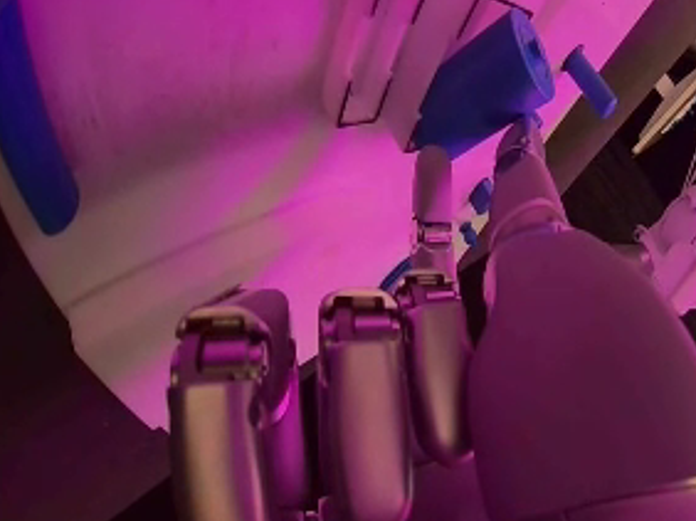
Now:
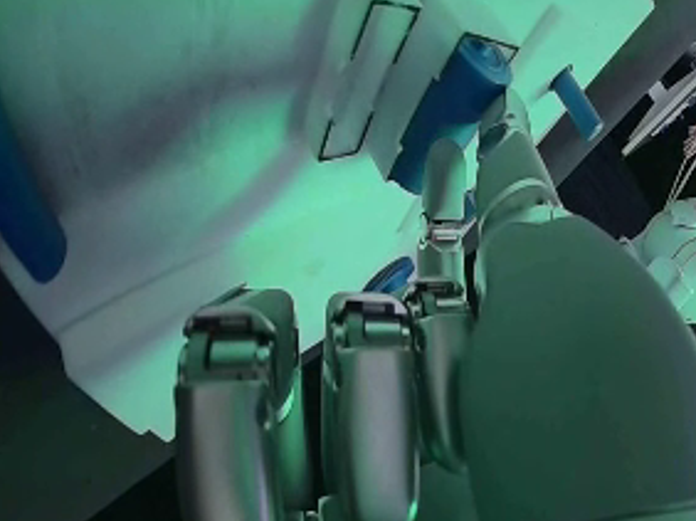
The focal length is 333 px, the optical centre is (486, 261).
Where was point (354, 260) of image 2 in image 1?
[369, 241]
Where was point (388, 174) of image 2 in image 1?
[406, 145]
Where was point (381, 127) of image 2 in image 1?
[399, 93]
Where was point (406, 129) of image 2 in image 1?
[424, 96]
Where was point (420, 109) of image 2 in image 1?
[438, 76]
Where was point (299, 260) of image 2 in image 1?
[316, 244]
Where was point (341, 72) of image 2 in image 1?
[361, 32]
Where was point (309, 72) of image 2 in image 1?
[329, 36]
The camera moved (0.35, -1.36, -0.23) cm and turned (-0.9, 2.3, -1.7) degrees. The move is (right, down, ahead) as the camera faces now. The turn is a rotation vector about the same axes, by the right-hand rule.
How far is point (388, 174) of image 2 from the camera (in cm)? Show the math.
In image 1: (406, 145)
Lens distortion: too large to triangulate
Depth ≈ 14.3 cm
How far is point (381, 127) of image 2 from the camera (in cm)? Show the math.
In image 1: (399, 93)
Lens distortion: too large to triangulate
Depth ≈ 12.3 cm
